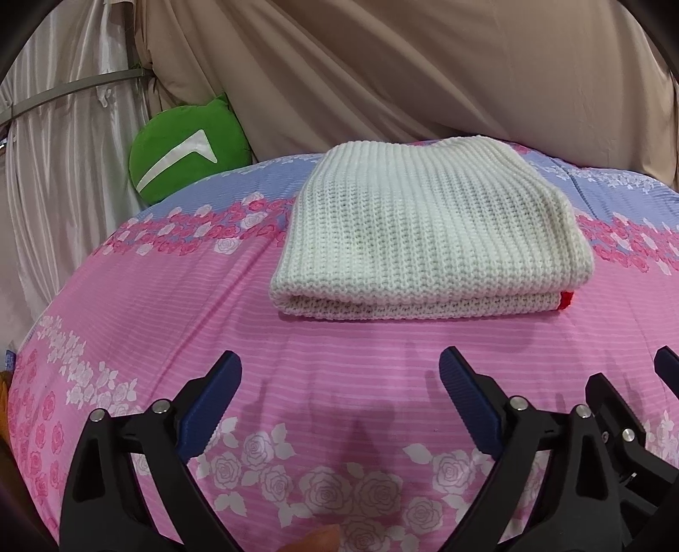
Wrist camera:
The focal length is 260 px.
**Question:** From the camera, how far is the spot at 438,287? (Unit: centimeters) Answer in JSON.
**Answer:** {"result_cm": 14.3}

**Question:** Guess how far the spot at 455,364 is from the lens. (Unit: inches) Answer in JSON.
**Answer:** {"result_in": 3.8}

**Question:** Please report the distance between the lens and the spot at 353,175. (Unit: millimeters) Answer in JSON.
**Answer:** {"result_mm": 198}

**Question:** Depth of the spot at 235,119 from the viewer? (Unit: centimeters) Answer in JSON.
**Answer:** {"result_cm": 53.1}

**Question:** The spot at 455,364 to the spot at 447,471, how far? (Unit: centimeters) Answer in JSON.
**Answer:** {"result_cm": 5.8}

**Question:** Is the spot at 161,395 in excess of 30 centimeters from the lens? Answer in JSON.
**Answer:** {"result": false}

